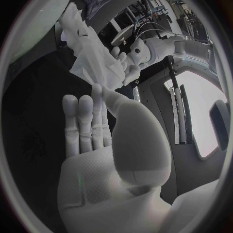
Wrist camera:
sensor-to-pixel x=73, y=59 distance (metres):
0.6
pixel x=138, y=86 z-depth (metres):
2.4
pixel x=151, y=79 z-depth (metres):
2.1
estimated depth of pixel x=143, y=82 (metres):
2.3
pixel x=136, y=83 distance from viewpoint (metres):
2.4
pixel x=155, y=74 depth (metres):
2.1
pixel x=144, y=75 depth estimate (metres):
2.2
